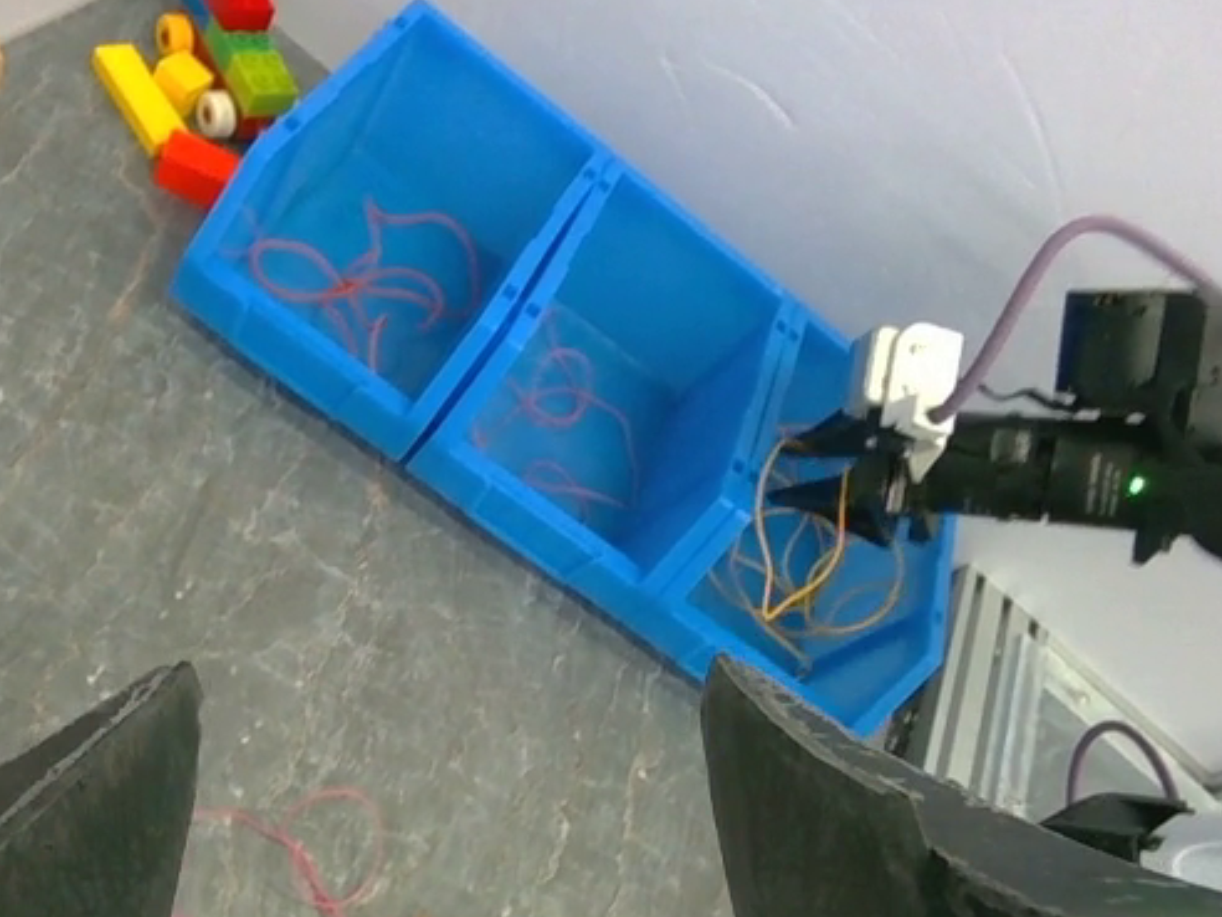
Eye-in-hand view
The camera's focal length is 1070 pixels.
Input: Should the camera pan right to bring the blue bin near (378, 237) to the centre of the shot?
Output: no
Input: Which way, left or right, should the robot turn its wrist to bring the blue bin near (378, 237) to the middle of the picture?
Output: left
